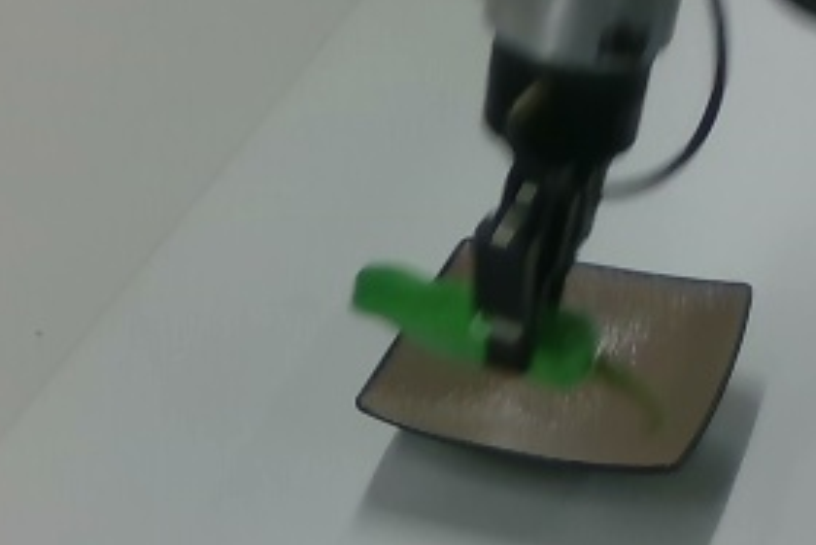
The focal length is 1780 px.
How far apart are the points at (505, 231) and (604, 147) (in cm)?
5.9
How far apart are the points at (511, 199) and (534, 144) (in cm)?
3.1
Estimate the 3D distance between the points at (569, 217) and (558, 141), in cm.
4.9
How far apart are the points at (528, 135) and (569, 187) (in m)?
0.054
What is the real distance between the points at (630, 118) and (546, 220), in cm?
6.2
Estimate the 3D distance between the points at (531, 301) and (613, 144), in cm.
9.1
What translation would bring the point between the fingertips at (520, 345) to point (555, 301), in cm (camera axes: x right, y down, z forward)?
1.8, -2.3, 0.2
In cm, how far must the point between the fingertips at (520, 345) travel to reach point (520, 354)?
3.1
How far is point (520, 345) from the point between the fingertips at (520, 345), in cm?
3.4
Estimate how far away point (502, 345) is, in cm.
88.1
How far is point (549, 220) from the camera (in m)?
0.839
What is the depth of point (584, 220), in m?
0.882
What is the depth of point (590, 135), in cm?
80.5
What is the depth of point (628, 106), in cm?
80.7
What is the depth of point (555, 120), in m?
0.802
